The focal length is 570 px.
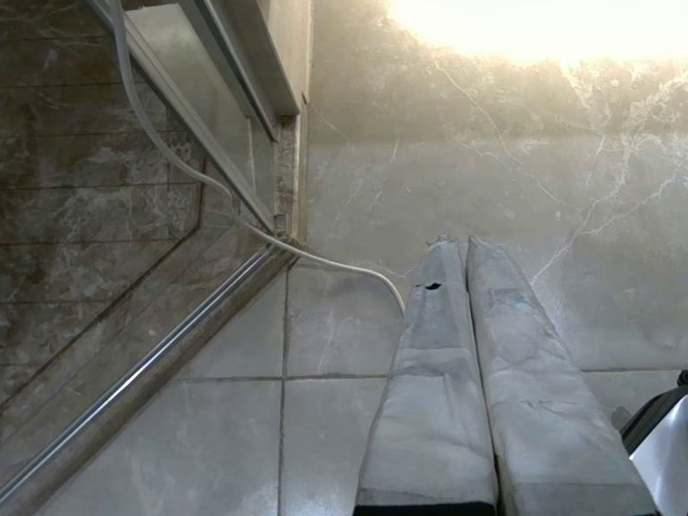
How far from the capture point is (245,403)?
0.675m

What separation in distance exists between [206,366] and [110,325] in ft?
0.398

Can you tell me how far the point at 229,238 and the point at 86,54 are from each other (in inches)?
13.63

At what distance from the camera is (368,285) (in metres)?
0.701

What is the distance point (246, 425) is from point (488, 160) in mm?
440

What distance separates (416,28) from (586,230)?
0.360 meters

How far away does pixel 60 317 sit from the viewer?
0.716 meters

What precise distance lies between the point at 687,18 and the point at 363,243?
547mm

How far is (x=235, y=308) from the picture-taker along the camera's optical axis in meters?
0.703

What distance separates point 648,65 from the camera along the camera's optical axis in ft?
2.429

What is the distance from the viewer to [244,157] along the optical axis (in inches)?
23.49

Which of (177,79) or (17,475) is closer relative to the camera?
(177,79)

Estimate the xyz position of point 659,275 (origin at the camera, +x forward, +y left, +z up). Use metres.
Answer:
(0.663, -0.387, -0.021)

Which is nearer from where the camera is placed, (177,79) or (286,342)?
(177,79)

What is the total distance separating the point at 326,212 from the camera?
0.733 meters

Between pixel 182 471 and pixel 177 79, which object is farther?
pixel 182 471

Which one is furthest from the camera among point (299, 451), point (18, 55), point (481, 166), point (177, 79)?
point (18, 55)

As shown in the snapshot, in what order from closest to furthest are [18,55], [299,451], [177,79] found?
[177,79] → [299,451] → [18,55]

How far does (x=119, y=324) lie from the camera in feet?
2.312

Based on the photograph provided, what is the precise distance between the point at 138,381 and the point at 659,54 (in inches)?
30.72

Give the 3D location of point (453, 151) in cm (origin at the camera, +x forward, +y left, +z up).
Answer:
(73.7, -14.3, 13.8)

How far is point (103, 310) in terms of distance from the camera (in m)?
0.711

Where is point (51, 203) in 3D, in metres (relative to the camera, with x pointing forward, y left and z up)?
(0.764, 0.360, 0.067)
